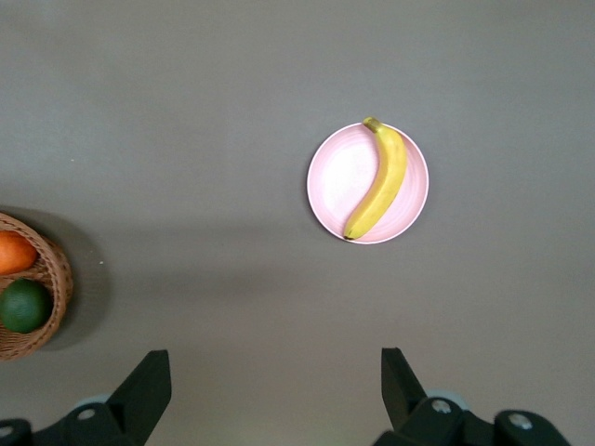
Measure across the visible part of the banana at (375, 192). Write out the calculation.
Real span ~ 16.5 cm
Edge pixels: (370, 229), (387, 126)
Span in pixels = sqrt((387 - 370)**2 + (229 - 126)**2) = 104 px
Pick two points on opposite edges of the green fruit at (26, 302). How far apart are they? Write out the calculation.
Real span ~ 8.5 cm
Edge pixels: (26, 279), (26, 333)
Span in pixels = 333 - 279 = 54 px
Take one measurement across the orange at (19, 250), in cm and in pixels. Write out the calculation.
Real span ~ 5.8 cm
Edge pixels: (19, 234), (19, 271)
Span in pixels = 271 - 234 = 37 px
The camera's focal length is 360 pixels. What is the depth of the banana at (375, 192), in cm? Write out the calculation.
Distance from the camera = focal length * real span / span in pixels = 360 * 16.5 / 104 = 57.1 cm
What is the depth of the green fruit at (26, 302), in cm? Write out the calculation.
Distance from the camera = focal length * real span / span in pixels = 360 * 8.5 / 54 = 56.7 cm
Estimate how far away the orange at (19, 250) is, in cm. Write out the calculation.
Distance from the camera = focal length * real span / span in pixels = 360 * 5.8 / 37 = 56.4 cm
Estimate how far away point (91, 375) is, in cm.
65.1
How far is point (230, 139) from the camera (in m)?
0.596
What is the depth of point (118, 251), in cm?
62.1
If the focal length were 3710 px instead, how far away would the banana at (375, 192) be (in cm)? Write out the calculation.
Distance from the camera = focal length * real span / span in pixels = 3710 * 16.5 / 104 = 588.6 cm
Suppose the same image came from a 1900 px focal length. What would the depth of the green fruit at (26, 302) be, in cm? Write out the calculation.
Distance from the camera = focal length * real span / span in pixels = 1900 * 8.5 / 54 = 299.1 cm
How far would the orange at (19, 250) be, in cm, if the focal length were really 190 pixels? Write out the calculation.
Distance from the camera = focal length * real span / span in pixels = 190 * 5.8 / 37 = 29.8 cm
